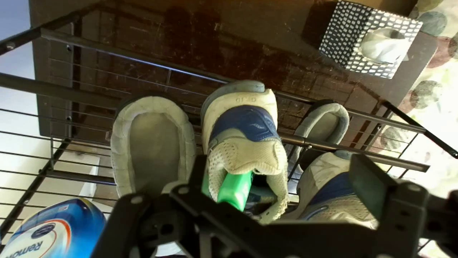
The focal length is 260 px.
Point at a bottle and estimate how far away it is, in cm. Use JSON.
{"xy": [235, 190], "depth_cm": 23.6}
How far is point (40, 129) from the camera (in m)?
0.630
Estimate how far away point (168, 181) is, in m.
0.330
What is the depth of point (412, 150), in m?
1.337
